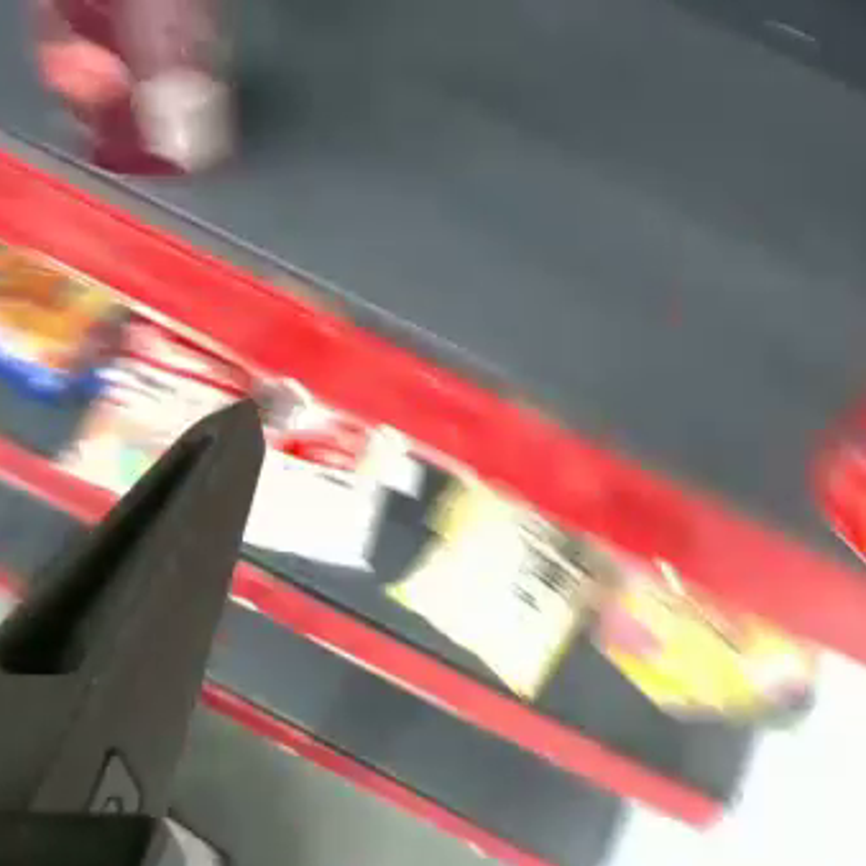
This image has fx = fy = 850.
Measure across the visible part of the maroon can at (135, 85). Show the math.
Physical size ≈ 6.5 cm
Opposite edges: (53, 90), (227, 81)
Size in the image = √((227 - 53)² + (90 - 81)²) = 174 px
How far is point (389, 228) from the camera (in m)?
0.36
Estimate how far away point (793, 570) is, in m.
0.33
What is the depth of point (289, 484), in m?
0.70
